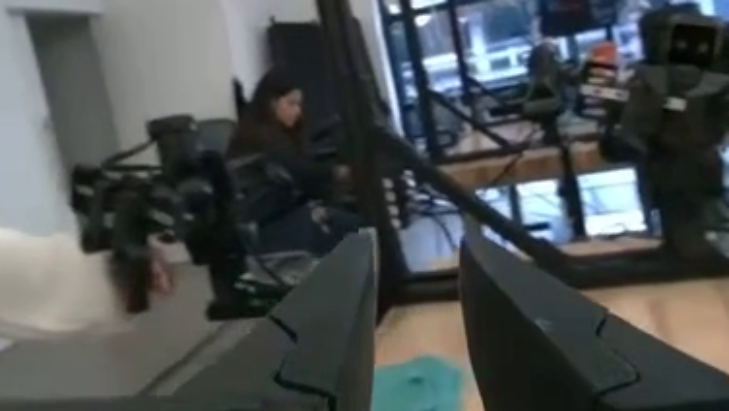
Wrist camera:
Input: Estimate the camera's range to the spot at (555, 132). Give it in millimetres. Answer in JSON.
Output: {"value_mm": 1756}
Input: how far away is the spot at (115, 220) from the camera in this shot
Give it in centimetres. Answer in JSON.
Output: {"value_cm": 73.1}
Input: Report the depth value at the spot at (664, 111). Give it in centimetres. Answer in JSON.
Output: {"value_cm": 54.2}
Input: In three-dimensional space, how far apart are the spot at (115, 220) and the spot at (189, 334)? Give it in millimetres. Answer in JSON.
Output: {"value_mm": 3057}
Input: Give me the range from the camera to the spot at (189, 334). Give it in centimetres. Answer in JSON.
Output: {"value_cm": 362.3}
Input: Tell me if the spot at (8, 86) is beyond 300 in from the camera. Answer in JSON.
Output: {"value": false}
